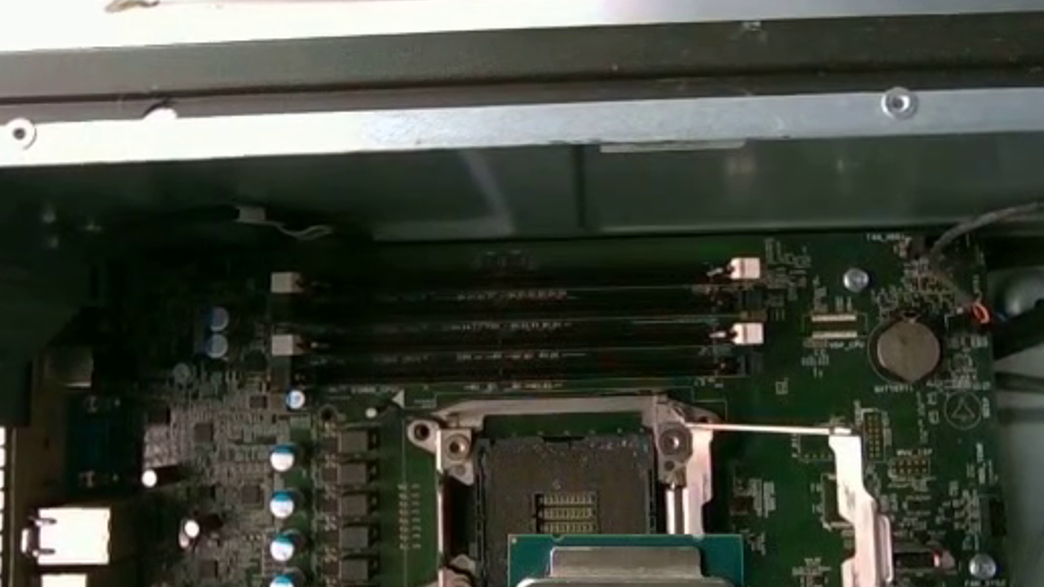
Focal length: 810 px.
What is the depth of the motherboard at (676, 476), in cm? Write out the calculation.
Actual span ~ 28.0 cm
Edges: (159, 502), (997, 461)
Span in the image = sqrt((997 - 159)**2 + (502 - 461)**2) = 839 px
Depth = focal length * actual span / span in the image = 810 * 28.0 / 839 = 27.0 cm
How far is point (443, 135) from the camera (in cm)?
12.5
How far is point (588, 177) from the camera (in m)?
0.191
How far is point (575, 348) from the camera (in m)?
0.268
